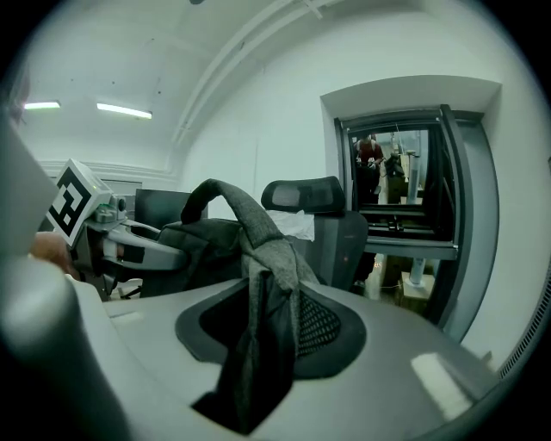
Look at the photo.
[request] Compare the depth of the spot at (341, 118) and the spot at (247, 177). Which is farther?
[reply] the spot at (247, 177)
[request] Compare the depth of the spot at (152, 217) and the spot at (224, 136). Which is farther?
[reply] the spot at (224, 136)
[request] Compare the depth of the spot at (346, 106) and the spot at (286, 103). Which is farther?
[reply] the spot at (286, 103)
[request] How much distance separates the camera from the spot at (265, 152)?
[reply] 88.1 cm
